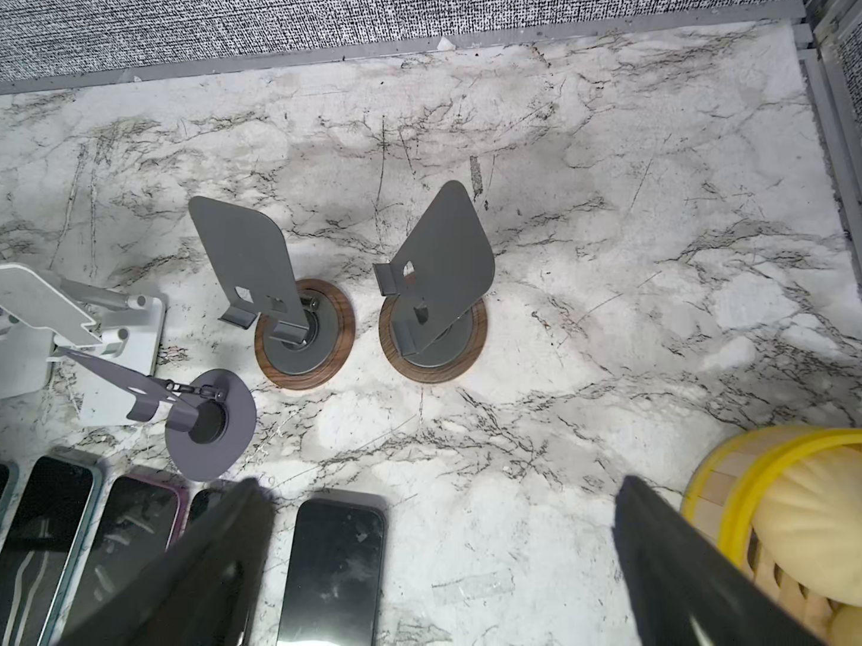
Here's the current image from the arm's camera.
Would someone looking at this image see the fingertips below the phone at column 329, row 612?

no

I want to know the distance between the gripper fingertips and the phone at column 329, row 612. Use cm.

approximately 27.4 cm

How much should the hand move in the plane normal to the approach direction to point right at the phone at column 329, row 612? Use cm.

left 8.1 cm / down 24.4 cm

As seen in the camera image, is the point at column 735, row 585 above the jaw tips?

no

